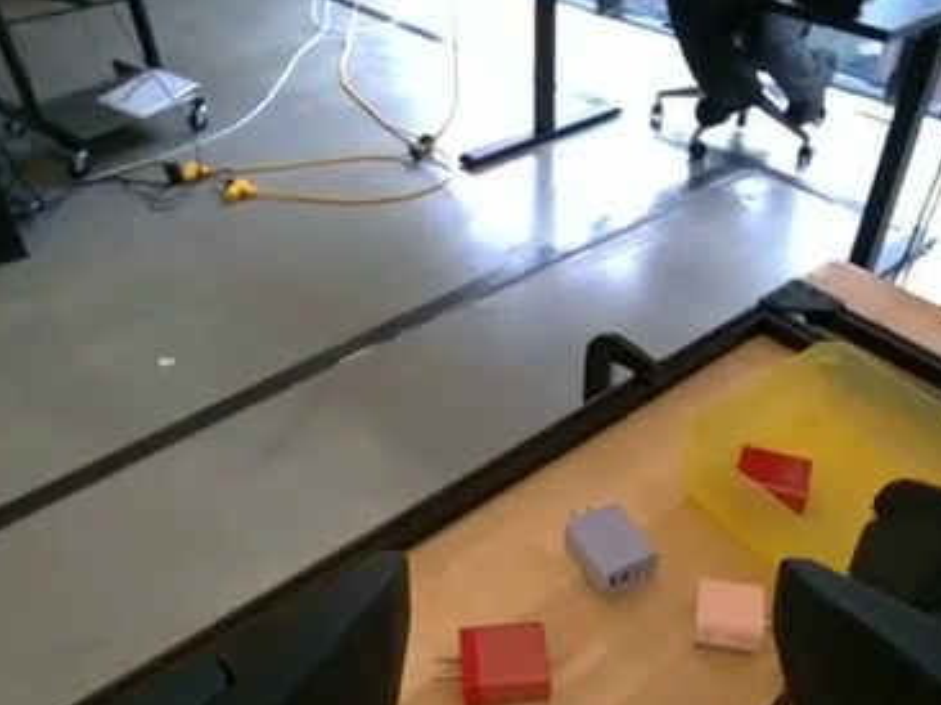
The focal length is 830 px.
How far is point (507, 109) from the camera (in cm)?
329.5
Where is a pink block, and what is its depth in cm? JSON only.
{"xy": [728, 600], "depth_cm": 55.5}
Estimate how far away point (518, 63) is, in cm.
365.6
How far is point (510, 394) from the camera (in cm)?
205.6
